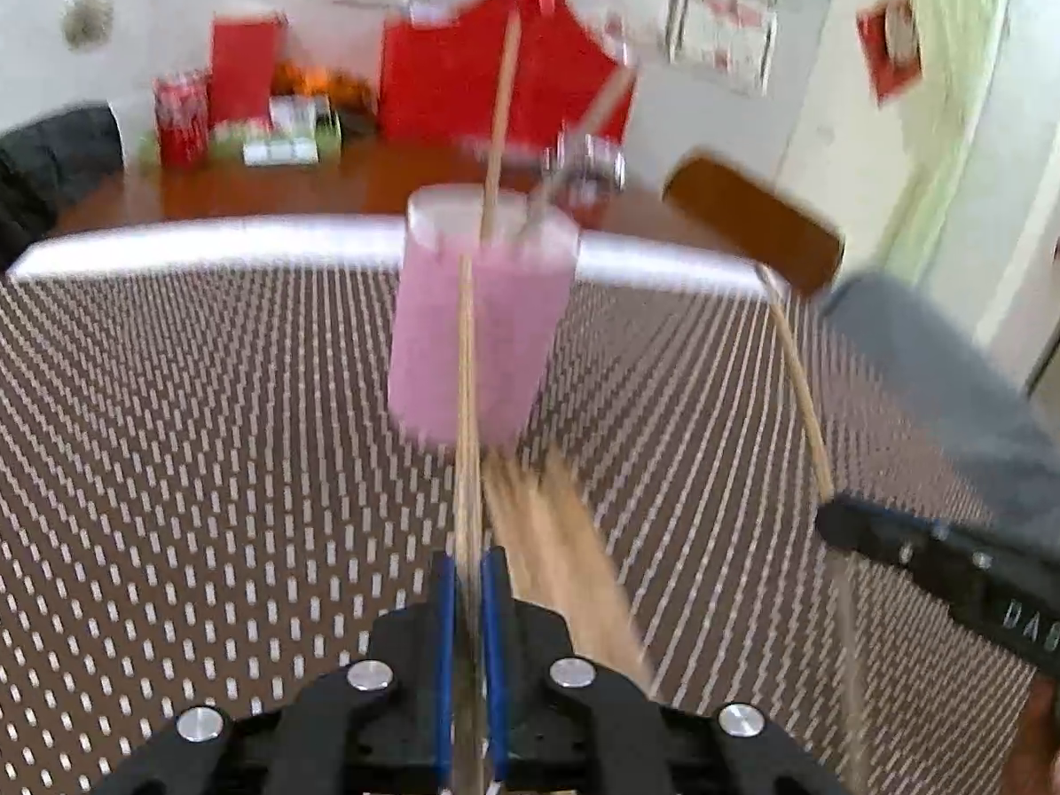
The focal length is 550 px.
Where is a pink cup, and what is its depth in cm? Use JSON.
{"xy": [519, 282], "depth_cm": 21.6}
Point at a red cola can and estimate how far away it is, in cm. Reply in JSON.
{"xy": [184, 114], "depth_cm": 52.6}
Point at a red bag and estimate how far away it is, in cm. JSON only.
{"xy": [440, 70], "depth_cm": 69.3}
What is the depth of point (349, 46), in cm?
78.3
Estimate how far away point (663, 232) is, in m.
0.628
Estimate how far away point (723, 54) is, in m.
0.890
